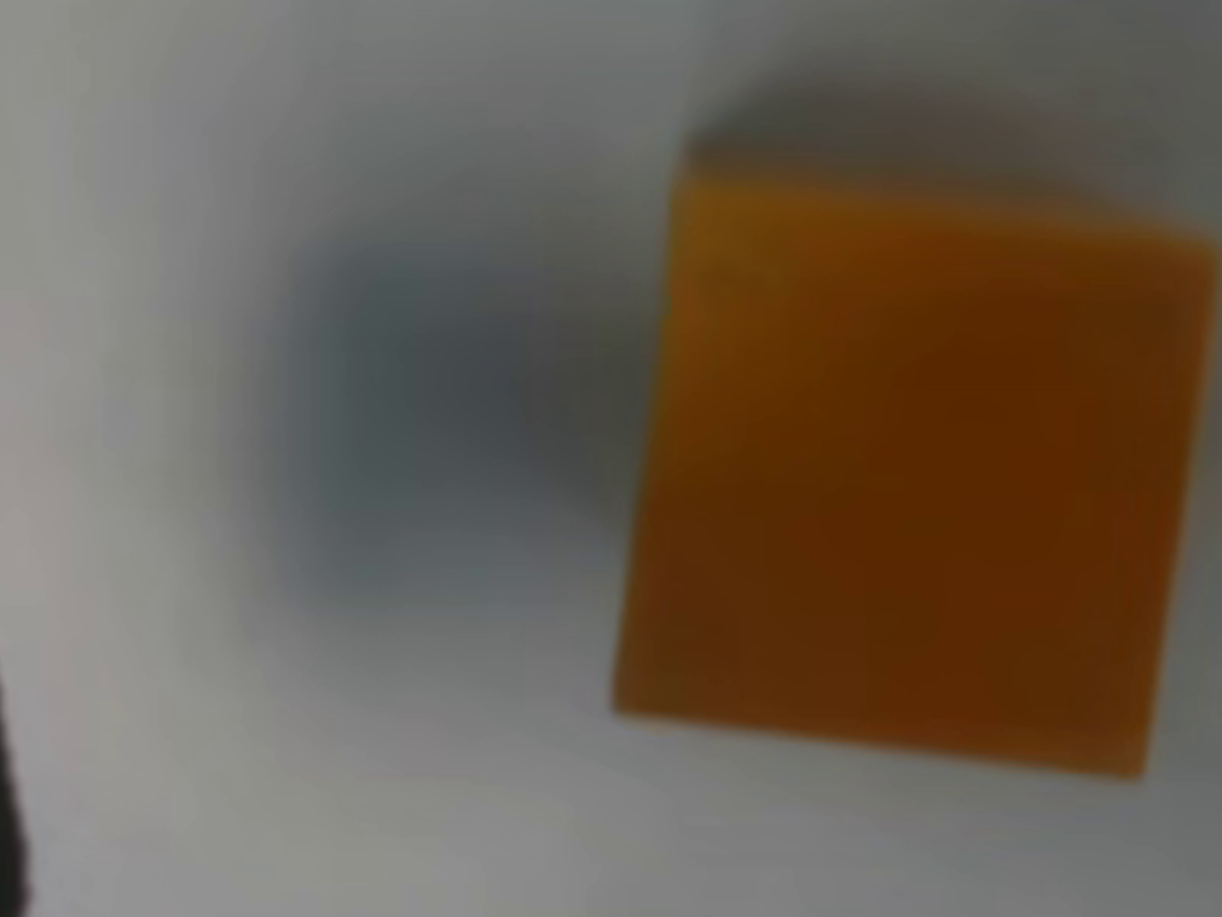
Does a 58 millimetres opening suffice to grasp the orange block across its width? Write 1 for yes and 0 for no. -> 1
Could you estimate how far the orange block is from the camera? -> Estimated at 137 millimetres.
